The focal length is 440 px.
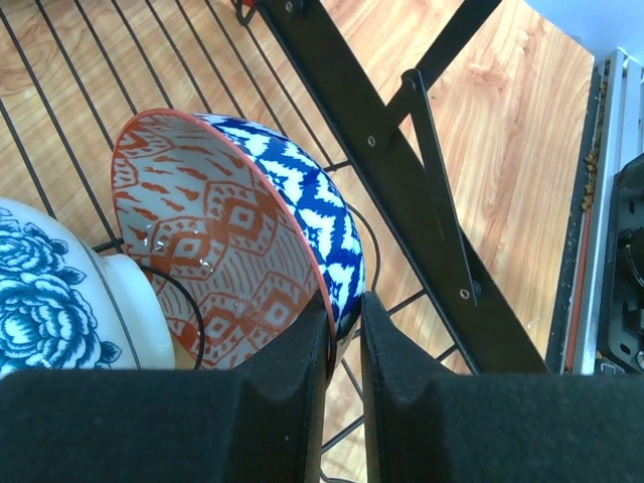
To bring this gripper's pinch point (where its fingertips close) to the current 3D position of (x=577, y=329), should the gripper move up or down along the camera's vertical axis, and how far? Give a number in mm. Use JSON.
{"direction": "down", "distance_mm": 48}

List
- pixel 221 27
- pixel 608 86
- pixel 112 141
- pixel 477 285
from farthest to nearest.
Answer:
pixel 608 86, pixel 221 27, pixel 112 141, pixel 477 285

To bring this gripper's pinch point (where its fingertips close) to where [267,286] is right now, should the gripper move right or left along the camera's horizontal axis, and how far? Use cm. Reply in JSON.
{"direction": "left", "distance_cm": 3.0}

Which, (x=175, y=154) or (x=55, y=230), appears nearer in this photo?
(x=55, y=230)

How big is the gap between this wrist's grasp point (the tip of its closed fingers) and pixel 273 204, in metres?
0.045

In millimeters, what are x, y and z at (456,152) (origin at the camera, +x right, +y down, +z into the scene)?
(106, -70, 336)

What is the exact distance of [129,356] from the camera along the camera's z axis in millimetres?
115

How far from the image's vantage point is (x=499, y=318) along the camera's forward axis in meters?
0.215

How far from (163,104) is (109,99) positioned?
0.093 ft

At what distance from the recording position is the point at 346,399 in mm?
230

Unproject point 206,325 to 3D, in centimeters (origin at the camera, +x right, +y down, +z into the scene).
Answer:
(-5.1, 3.8, 19.6)

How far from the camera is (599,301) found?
33.3cm

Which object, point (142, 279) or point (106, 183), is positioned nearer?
point (142, 279)

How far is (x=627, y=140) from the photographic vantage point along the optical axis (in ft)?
1.441

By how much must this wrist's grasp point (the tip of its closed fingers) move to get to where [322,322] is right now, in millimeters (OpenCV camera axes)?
(-8, 1, -36)

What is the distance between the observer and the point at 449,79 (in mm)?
367

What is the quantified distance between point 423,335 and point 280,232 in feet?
0.452

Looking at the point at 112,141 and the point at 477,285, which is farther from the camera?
the point at 112,141

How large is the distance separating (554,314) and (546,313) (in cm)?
1.8

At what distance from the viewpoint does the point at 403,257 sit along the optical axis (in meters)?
0.280

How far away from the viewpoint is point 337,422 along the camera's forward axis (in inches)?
8.85

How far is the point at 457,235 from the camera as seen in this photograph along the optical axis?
8.28 inches

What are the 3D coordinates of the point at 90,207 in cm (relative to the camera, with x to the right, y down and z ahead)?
(-11.5, -1.7, 22.1)

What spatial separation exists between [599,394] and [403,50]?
14.66 inches

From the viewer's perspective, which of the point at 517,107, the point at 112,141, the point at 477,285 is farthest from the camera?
the point at 517,107

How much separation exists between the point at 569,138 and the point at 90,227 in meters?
0.405

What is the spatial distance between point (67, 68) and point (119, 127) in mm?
44
